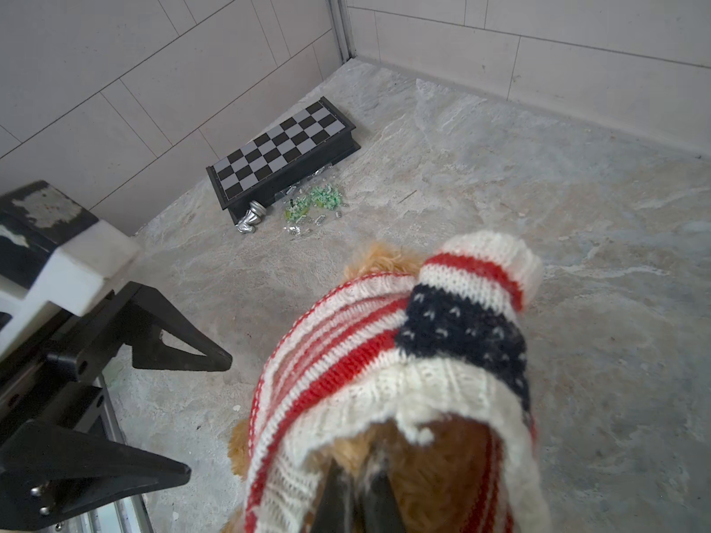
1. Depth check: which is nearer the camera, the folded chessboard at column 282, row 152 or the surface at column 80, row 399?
surface at column 80, row 399
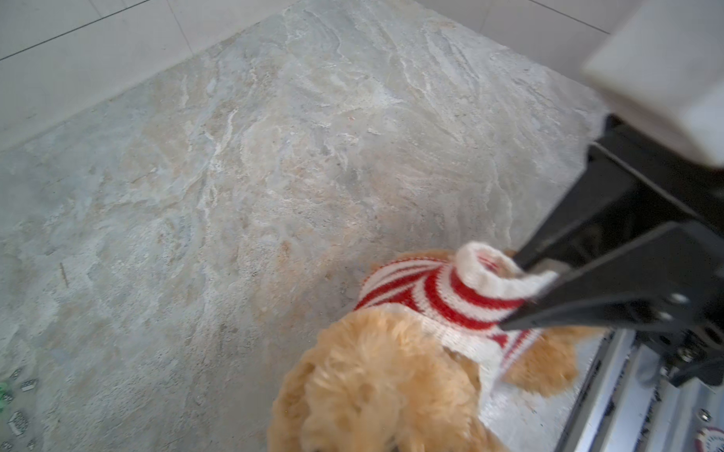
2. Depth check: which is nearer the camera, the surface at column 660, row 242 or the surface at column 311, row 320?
surface at column 660, row 242
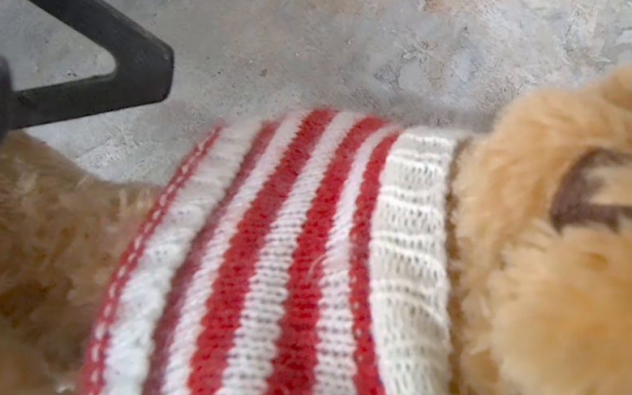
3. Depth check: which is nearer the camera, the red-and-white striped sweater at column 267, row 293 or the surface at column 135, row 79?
red-and-white striped sweater at column 267, row 293
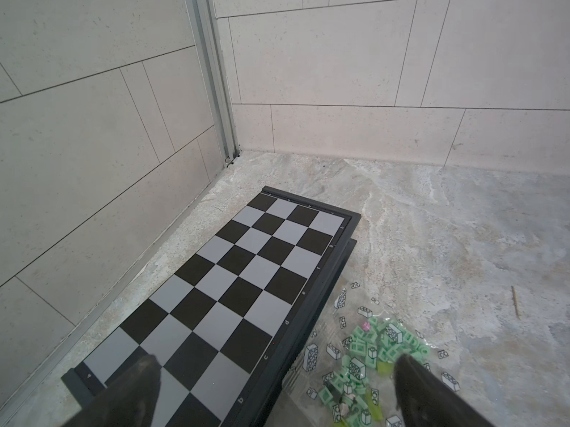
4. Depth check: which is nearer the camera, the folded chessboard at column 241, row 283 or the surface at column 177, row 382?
surface at column 177, row 382
